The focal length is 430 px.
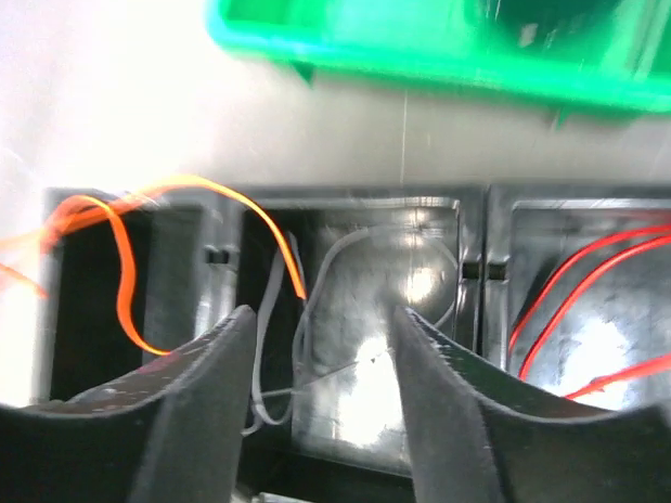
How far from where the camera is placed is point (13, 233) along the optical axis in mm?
371

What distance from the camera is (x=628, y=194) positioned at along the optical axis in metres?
0.153

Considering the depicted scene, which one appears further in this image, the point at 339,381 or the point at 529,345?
the point at 339,381

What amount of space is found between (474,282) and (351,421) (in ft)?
0.442

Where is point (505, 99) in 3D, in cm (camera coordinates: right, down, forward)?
(9.6, -8.6, 23.9)

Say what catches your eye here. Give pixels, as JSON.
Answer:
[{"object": "red cable", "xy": [594, 276]}, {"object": "pale grey cable", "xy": [319, 280]}, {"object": "orange cable", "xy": [127, 265]}]

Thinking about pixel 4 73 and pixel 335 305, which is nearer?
pixel 335 305

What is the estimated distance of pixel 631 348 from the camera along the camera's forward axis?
0.696ft

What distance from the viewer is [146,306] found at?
0.313 metres

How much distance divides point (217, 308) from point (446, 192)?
11.9 centimetres

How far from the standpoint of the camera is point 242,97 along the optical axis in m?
0.304

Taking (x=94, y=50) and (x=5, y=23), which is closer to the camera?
(x=94, y=50)

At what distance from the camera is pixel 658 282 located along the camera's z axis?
21.1 centimetres

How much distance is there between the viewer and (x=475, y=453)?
6.8cm

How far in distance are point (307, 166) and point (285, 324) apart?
0.105 metres

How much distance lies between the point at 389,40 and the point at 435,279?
15.3 centimetres

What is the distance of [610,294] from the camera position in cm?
21.7

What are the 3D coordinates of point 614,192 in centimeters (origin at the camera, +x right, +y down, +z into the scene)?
(10.2, -2.2, 15.4)
